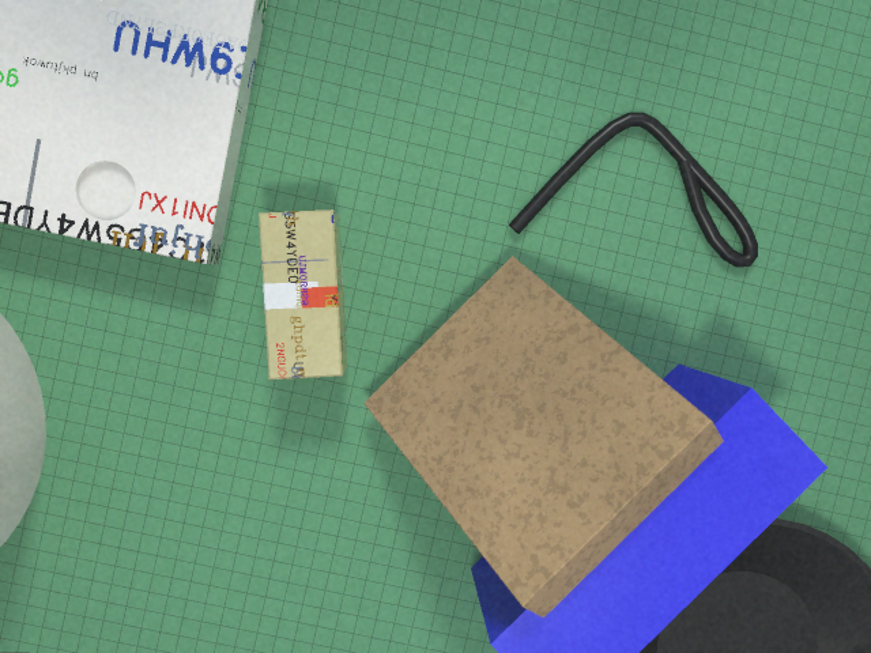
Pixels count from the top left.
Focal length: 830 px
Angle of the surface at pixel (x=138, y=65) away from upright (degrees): 90°
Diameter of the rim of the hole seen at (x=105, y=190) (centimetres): 2.5 cm
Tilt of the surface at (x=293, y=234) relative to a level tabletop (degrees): 0°
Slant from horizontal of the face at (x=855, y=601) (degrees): 33°
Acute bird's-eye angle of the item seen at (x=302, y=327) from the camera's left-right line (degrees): 87°
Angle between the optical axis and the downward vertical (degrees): 5°
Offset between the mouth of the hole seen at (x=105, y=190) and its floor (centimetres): 0.4 cm
